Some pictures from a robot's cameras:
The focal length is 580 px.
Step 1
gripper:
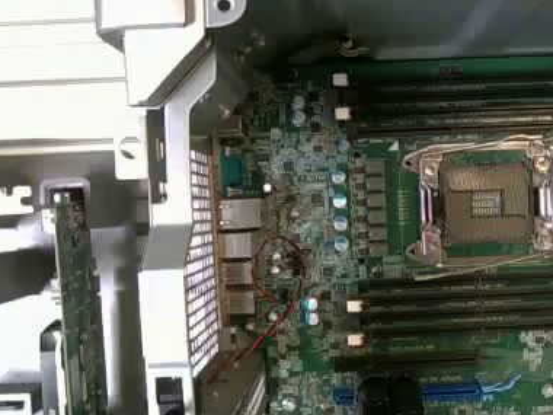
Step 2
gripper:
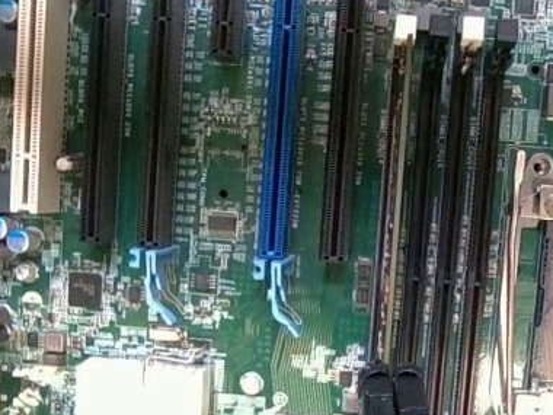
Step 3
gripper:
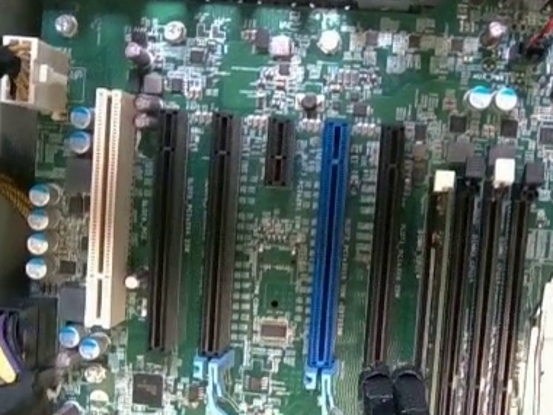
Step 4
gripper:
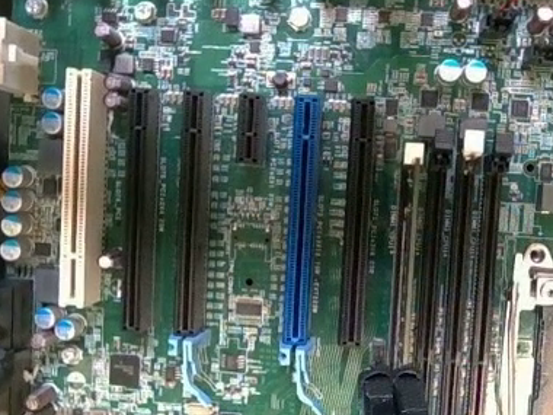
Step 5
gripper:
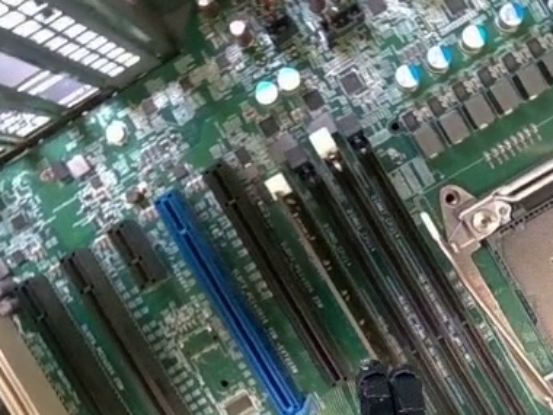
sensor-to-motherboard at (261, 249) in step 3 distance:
0.219 m
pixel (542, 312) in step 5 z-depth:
0.194 m
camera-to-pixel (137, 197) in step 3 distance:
0.226 m
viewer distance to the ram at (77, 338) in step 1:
0.328 m
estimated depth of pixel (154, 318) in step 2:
0.206 m
